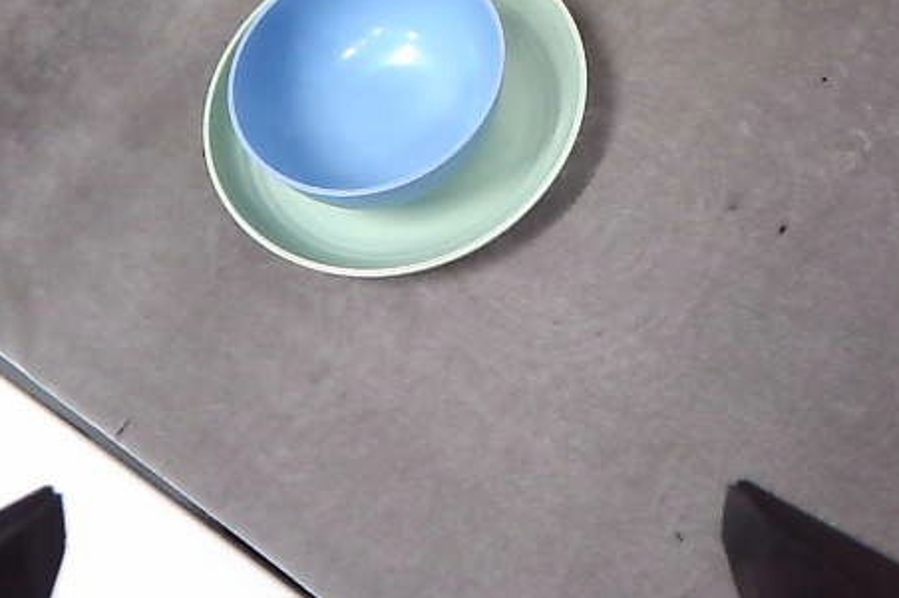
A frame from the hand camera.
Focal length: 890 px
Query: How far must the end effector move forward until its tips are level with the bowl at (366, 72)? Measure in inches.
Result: In the pointing direction, the distance still to close between the jaws and the bowl at (366, 72) is 15.0 inches.
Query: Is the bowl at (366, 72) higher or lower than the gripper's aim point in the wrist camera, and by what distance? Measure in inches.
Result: The vertical component of the bowl at (366, 72)'s offset from the gripper axis, in the wrist image, is 0.5 inches up.
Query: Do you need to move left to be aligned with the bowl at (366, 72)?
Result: Yes
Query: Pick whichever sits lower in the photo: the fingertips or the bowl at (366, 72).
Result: In the photo, the fingertips appear lower than the bowl at (366, 72).
